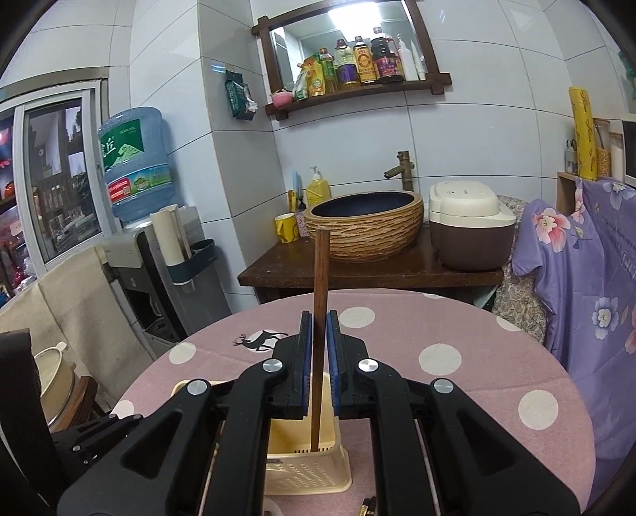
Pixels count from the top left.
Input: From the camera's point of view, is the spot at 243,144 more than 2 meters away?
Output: Nope
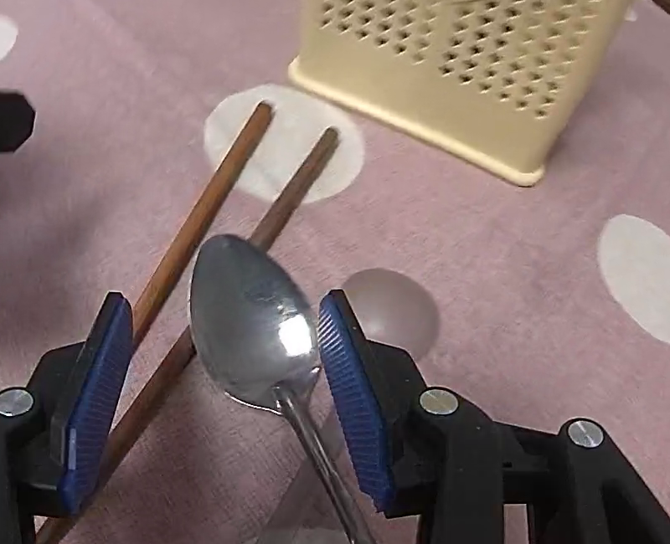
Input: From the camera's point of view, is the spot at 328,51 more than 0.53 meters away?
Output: Nope
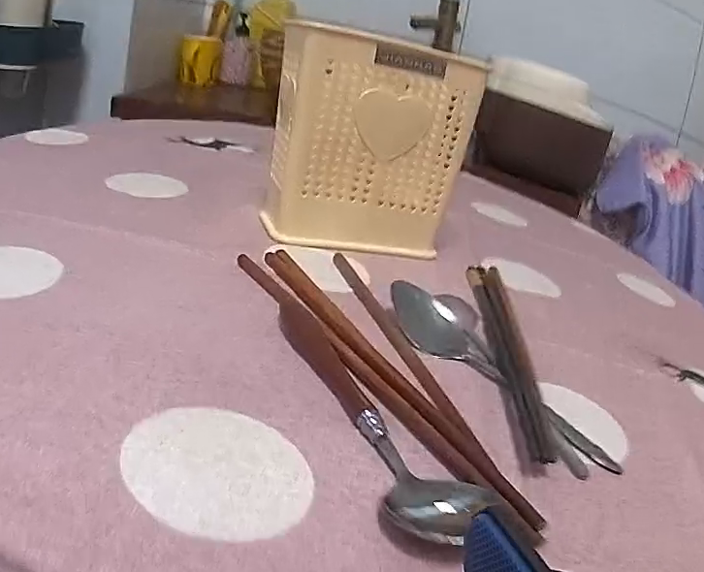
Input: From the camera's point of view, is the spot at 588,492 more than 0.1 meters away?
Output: Yep
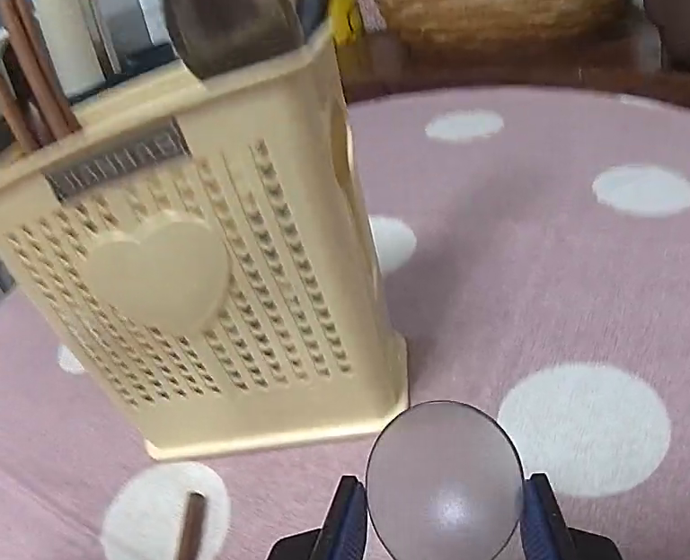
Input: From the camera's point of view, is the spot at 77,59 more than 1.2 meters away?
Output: Nope
